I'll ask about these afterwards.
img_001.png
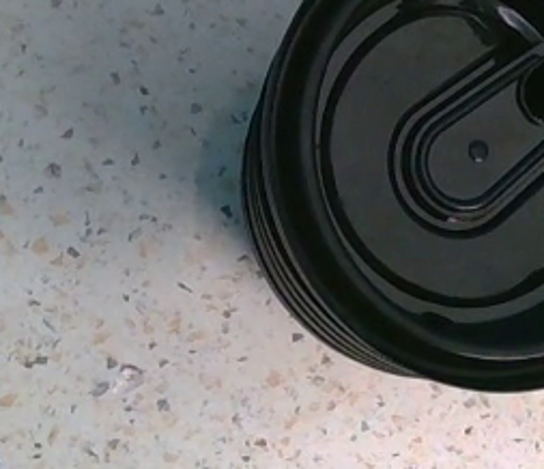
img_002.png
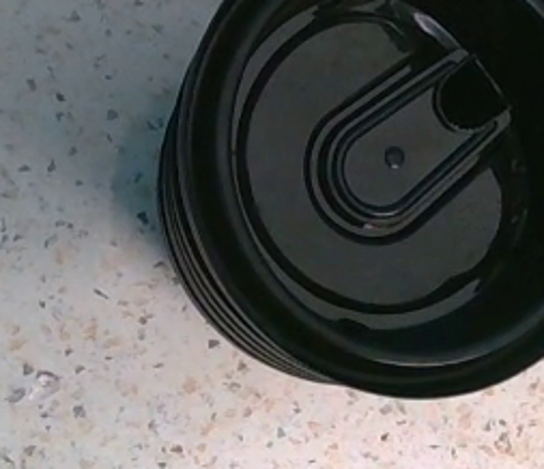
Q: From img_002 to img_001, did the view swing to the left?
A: Yes.
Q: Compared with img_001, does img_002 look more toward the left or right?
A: Right.
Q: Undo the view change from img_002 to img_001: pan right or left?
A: Right.
